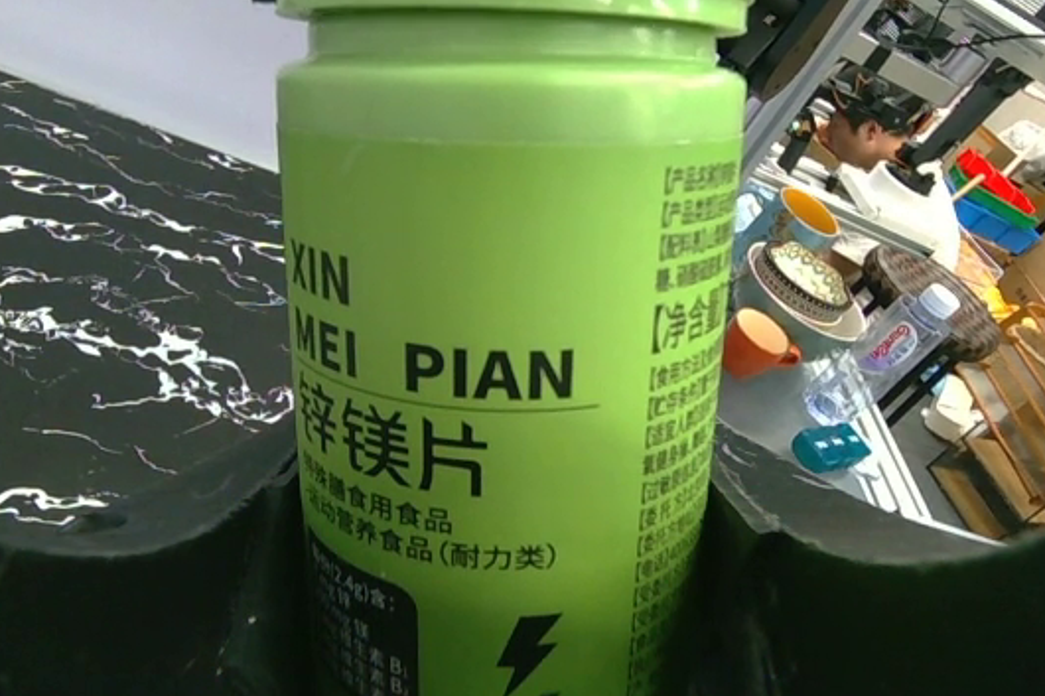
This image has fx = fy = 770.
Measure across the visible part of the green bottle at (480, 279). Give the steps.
Physical size ≈ 4.5 cm
Endpoints: (290, 279), (726, 279)
Apparent size = 726 - 290 = 436 px
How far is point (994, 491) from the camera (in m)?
2.344
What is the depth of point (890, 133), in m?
1.284
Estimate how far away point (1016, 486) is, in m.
2.269
